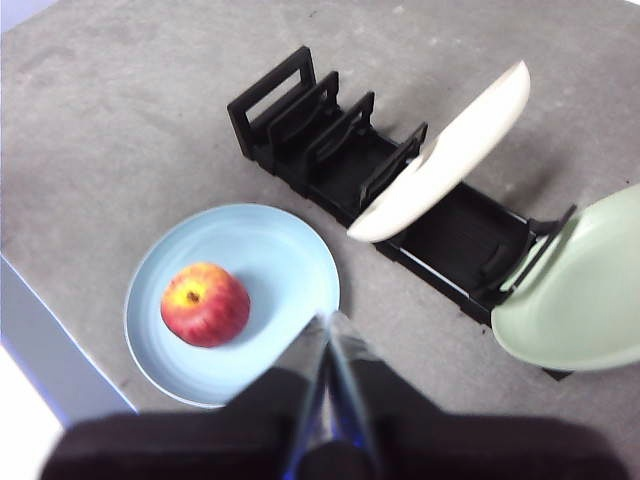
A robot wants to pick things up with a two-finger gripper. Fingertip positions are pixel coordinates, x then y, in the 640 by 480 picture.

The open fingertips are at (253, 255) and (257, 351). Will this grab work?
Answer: No

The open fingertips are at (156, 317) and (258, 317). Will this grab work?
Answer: Yes

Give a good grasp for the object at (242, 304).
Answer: [[165, 343], [250, 275]]

